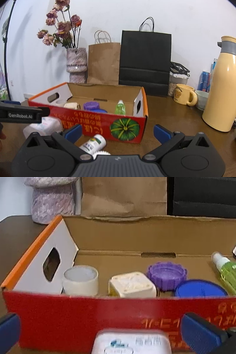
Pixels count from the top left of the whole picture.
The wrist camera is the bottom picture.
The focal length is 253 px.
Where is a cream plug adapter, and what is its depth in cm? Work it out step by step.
Location: (132, 285)
Endpoints: (108, 285), (154, 285)
Size in the image = 154 − 108 = 46 px
Physical size ≈ 5.2 cm
Depth = focal length × physical size / size in the image = 253 × 5.2 / 46 = 28.6 cm
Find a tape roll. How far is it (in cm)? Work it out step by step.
Location: (80, 279)
Endpoints: (62, 280), (98, 281)
Size in the image = √((98 − 62)² + (281 − 280)²) = 36 px
Physical size ≈ 4.4 cm
Depth = focal length × physical size / size in the image = 253 × 4.4 / 36 = 30.9 cm
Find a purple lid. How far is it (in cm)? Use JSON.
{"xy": [166, 275], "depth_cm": 32.2}
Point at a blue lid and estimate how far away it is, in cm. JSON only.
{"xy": [201, 289], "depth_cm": 29.8}
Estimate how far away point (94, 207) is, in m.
0.611
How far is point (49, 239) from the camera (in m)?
0.333
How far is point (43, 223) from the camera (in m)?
0.597
